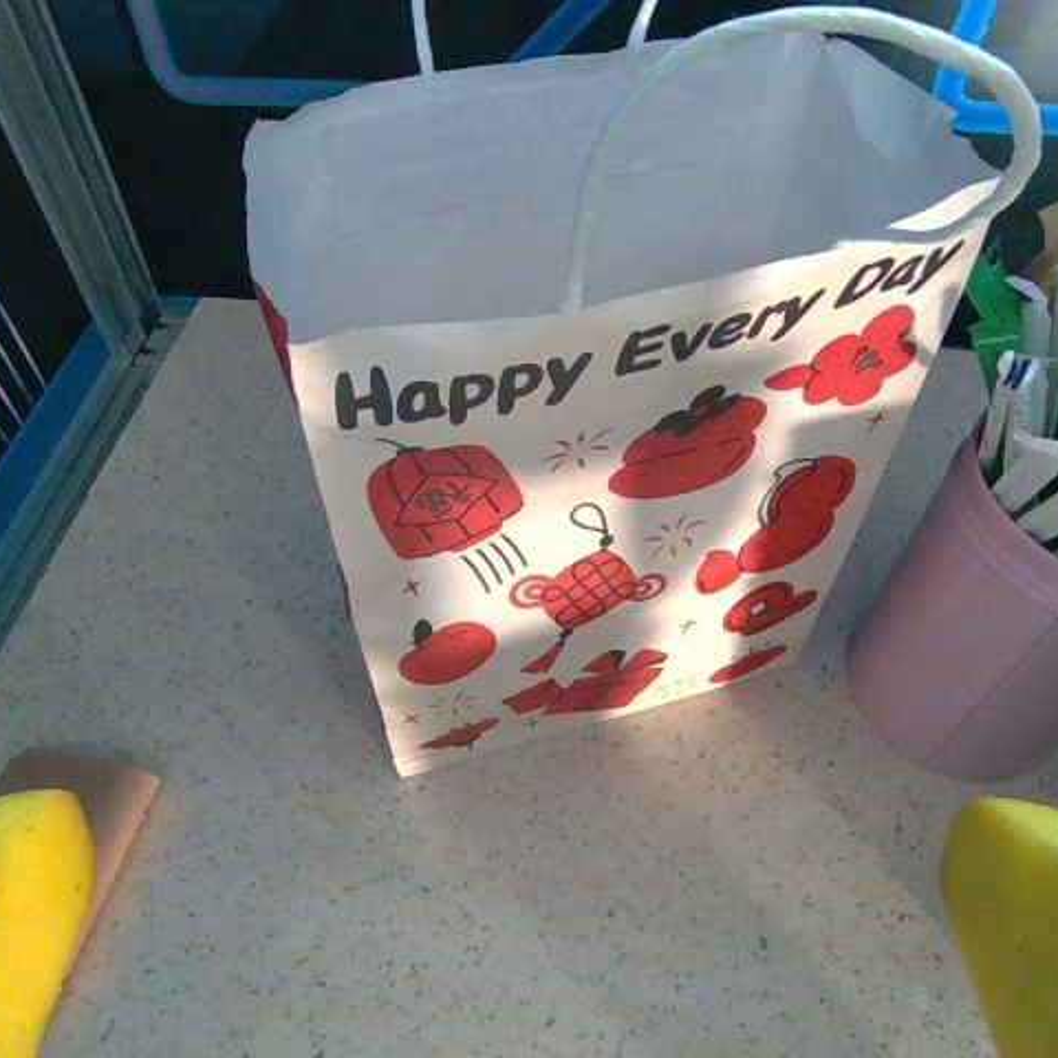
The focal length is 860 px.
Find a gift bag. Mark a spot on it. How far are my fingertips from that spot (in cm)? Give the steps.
Where the fingertips would meet: pixel (514, 843), depth ≈ 9.3 cm
Gift bag: pixel (607, 314), depth ≈ 21.2 cm
Ahead = object depth - fingertip depth = 21.2 - 9.3 = 11.9 cm
Right of the fingertips ≈ 2.5 cm
Down from the fingertips ≈ -8.7 cm
Distance = sqrt(ahead^2 + right^2 + down^2) = sqrt(11.9^2 + 2.5^2 + (-8.7)^2) = 15.0 cm
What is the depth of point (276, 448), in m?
0.545
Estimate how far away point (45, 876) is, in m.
0.086
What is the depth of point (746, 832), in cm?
38.7
